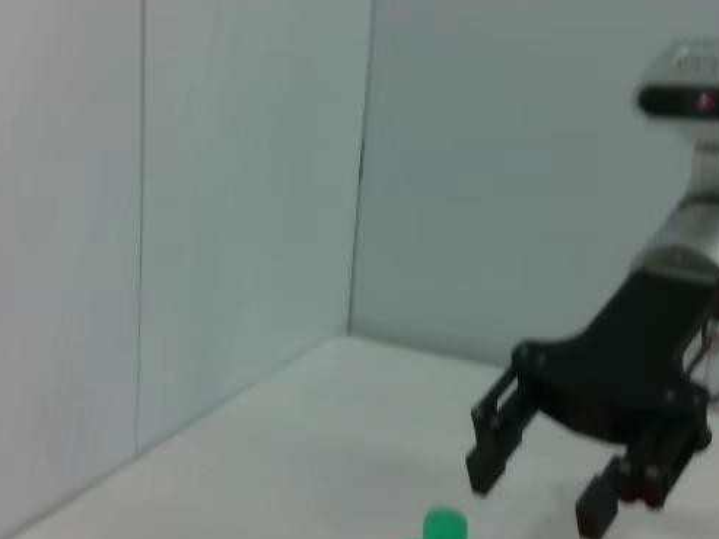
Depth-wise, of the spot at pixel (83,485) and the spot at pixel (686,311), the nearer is the spot at pixel (686,311).
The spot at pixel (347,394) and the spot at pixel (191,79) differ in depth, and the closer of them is the spot at pixel (191,79).
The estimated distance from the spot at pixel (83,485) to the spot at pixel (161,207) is 0.209 m.
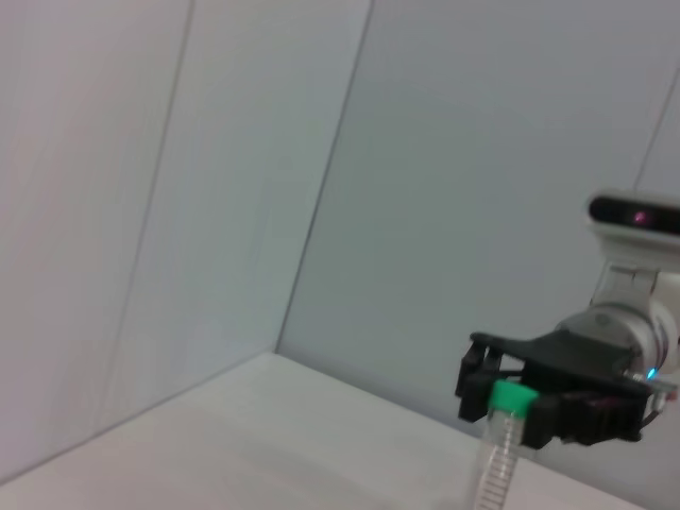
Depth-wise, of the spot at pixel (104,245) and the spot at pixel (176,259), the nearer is the spot at pixel (104,245).
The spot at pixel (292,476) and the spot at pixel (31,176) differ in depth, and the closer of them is the spot at pixel (31,176).
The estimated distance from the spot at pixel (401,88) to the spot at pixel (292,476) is 0.514 m.
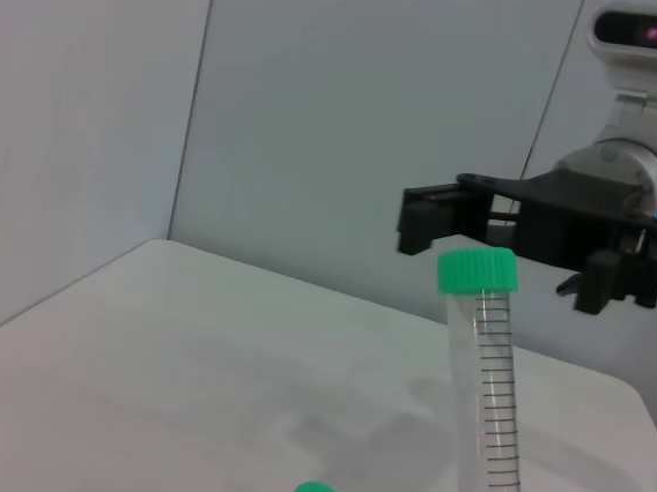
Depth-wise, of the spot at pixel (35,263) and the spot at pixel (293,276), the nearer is the spot at pixel (35,263).
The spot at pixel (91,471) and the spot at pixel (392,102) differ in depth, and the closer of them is the spot at pixel (91,471).
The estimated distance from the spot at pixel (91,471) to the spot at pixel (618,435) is 0.485 m.
